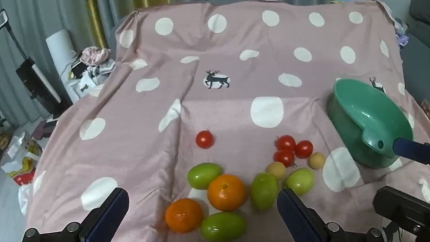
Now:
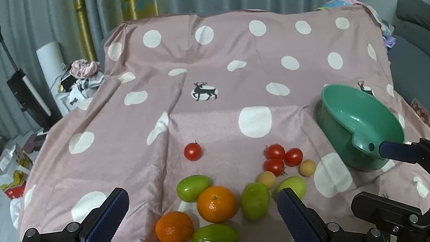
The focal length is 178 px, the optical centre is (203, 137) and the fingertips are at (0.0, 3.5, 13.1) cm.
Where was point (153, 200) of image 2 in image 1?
[164, 186]
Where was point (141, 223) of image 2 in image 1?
[151, 209]
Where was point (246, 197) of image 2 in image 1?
[255, 187]
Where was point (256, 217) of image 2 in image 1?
[264, 207]
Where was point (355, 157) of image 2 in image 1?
[364, 153]
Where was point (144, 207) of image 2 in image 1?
[155, 193]
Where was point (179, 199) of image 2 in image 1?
[190, 187]
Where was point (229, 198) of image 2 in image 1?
[239, 187]
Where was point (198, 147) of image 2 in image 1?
[209, 135]
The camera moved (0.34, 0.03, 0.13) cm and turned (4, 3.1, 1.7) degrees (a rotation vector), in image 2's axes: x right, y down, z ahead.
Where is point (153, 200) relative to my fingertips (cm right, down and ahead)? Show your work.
Match in image 1: (164, 186)
Lens distortion: small
Without the rotation = (164, 186) rotated by (-4, -3.1, -1.7) degrees = (154, 202)
Parallax in y = 202 - 200 = 2 px, too small to triangulate
Depth ≈ 20.2 cm
Right of the camera ≈ -6.1 cm
Down from the camera ≈ 7.7 cm
From the fingertips = (right, down, depth) - fingertips = (-6.1, 7.7, 20.2) - (0.0, 3.5, 13.1) = (-6.1, 4.2, 7.1) cm
Would closing now pinch that exact spot? no
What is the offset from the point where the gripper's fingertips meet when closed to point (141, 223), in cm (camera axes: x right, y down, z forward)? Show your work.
Match in image 1: (151, 209)
Lens distortion: too large to triangulate
Depth ≈ 17.7 cm
Right of the camera ≈ -7.1 cm
Down from the camera ≈ 9.8 cm
From the fingertips = (right, down, depth) - fingertips = (-7.1, 9.8, 17.7) - (0.0, 3.5, 13.1) = (-7.1, 6.3, 4.6) cm
Would closing now pinch that exact spot? no
